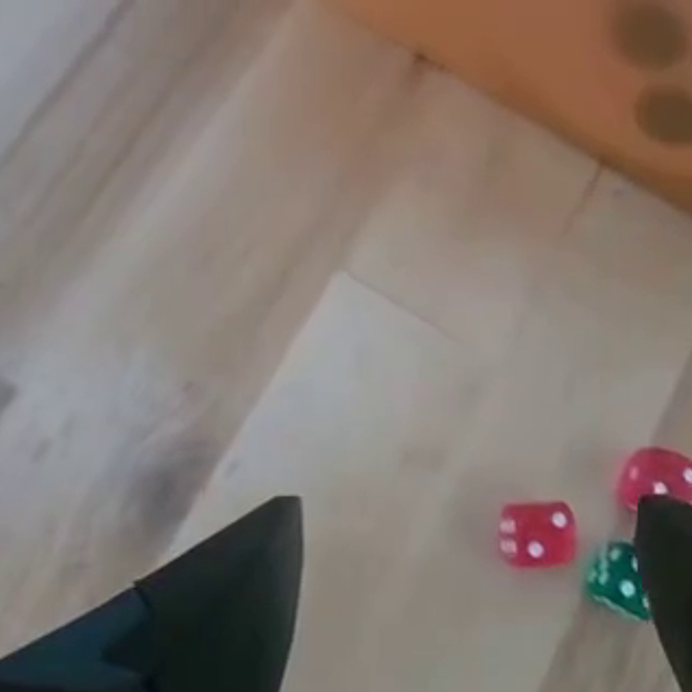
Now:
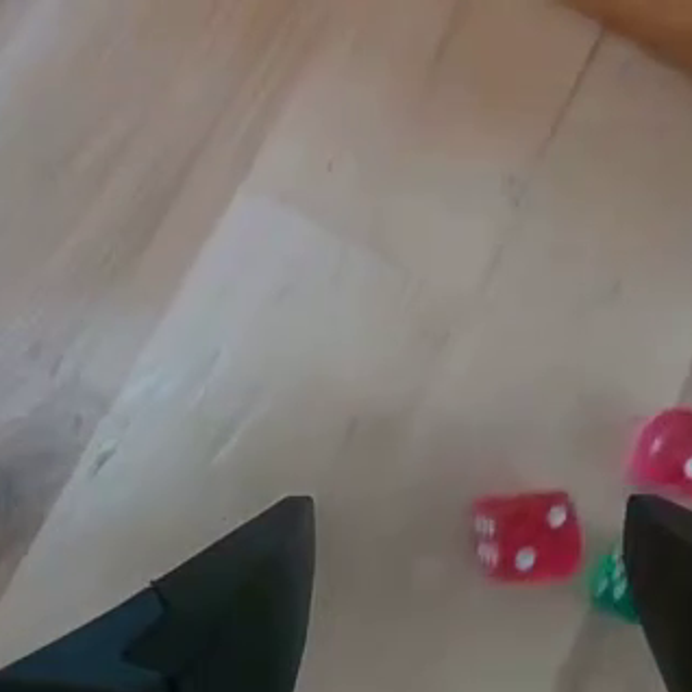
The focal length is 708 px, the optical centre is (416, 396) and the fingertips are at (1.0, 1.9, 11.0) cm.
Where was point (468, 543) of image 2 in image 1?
[494, 538]
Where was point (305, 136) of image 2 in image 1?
[385, 238]
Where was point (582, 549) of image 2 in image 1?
[577, 545]
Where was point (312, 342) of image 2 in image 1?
[383, 387]
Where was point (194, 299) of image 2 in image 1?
[301, 354]
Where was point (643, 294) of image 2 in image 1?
[626, 362]
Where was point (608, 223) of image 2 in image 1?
[600, 308]
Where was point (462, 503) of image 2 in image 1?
[489, 508]
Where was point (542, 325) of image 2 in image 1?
[550, 382]
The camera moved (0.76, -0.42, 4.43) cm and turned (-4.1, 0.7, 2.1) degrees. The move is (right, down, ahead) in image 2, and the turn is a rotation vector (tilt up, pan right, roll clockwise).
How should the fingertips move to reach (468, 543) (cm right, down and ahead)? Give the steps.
Same point in image 1: (494, 538)
Lens distortion: small
With the camera's turn undone = (494, 538) rotated by (4.1, -0.7, -2.1) degrees = (489, 483)
Parallax in y = 483 - 543 = -60 px
Pixels from centre = 483 - 396 = 87 px
Depth = (focal length * move down - pixels from centre * move ahead) / parallax = (708 * (-0.42) - 87 * 4.43) / (-60) = (-297.36 - 385.41) / (-60) = -682.77 / (-60) = 11.4 cm
Right of the camera = (x - centre x) * depth / focal length = (468 - 416) * 11.4 / 708 = 0.8 cm
Down from the camera = (y - centre y) * depth / focal length = (543 - 396) * 11.4 / 708 = 2.4 cm
Offset = (right, down, depth) - fingertips = (0.8, 2.4, 11.4) - (1.0, 1.9, 11.0) = (-0.2, 0.5, 0.4) cm
Between the fingers? yes
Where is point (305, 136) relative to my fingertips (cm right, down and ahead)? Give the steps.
Same point in image 1: (385, 238)
Lens distortion: small
With the camera's turn undone = (385, 238) rotated by (4.1, -0.7, -2.1) degrees = (369, 185)
Parallax in x = 369 - 305 = 64 px
Pixels from centre = 369 - 416 = -47 px
Depth = (focal length * move right - pixels from centre * move ahead) / parallax = (708 * 0.76 - (-47) * 4.43) / 64 = (538.08 - (-208.21)) / 64 = 746.29 / 64 = 11.7 cm
Right of the camera = (x - centre x) * depth / focal length = (305 - 416) * 11.7 / 708 = -1.8 cm
Down from the camera = (y - centre y) * depth / focal length = (136 - 396) * 11.7 / 708 = -4.3 cm
Offset = (right, down, depth) - fingertips = (-1.8, -4.3, 11.7) - (1.0, 1.9, 11.0) = (-2.8, -6.2, 0.7) cm
Between the fingers? no
